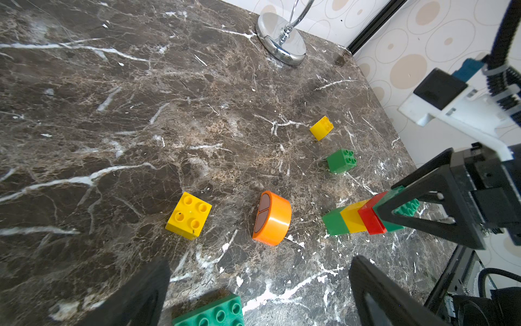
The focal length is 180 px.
[request] What is the distance that the fingertips are from the yellow square brick seen at <323, 127>, in centimeters? A rough figure will do. Answer in JSON.
[reply] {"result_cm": 34}
[request] how far is the hand from the small green brick seen at <340, 160> at the finger tips
Answer in centimeters. A rough figure will do. Answer in JSON.
[reply] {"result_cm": 30}
